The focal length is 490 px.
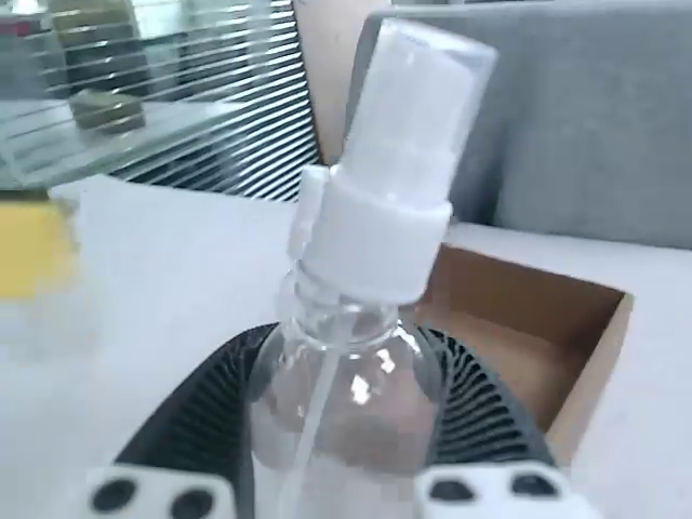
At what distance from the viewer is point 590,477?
258mm

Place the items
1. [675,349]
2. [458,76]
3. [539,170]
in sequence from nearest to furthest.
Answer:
[458,76] < [675,349] < [539,170]

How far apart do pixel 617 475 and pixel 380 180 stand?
0.848 feet

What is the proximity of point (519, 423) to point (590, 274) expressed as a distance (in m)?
0.38

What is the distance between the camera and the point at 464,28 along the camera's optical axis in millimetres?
458

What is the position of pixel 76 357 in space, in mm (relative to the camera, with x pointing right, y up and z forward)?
(-218, -76, 383)

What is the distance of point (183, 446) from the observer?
85mm

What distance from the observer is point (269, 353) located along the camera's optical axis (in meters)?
0.11

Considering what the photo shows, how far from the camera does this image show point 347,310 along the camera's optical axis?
0.301ft

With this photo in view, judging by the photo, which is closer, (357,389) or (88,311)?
(357,389)

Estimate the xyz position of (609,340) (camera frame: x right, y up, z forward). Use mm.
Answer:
(142, -45, 274)

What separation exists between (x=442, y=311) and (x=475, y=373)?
293 mm

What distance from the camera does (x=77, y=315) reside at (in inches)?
17.18

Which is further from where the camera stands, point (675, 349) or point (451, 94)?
point (675, 349)

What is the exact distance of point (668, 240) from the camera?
450 millimetres

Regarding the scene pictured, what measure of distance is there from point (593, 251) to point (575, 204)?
0.05 meters

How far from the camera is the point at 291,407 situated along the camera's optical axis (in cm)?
10.0

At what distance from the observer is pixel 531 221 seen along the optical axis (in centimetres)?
50.5

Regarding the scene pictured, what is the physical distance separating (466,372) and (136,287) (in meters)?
0.43

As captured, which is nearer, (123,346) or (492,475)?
(492,475)

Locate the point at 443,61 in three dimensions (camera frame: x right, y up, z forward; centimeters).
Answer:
(1.3, 2.9, 7.1)

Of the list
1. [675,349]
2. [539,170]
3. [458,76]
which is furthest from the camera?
[539,170]

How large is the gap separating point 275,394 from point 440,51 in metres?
0.07
